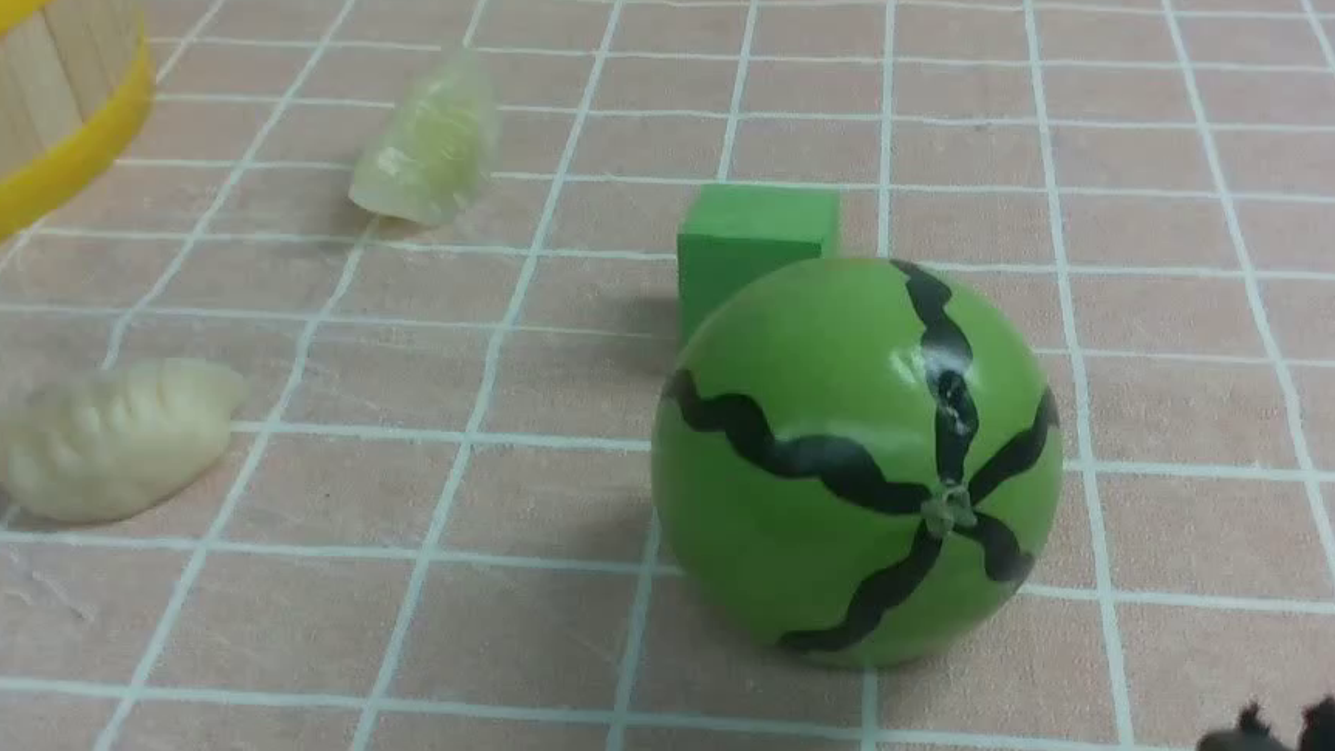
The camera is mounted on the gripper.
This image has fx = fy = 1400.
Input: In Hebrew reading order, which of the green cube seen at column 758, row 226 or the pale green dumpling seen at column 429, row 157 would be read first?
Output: the green cube
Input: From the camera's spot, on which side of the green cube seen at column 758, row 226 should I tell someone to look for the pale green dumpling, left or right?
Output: left
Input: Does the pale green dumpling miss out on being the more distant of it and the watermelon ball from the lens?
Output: no
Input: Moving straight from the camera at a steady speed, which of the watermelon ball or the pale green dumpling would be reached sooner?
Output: the watermelon ball
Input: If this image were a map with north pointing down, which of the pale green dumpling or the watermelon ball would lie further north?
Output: the watermelon ball
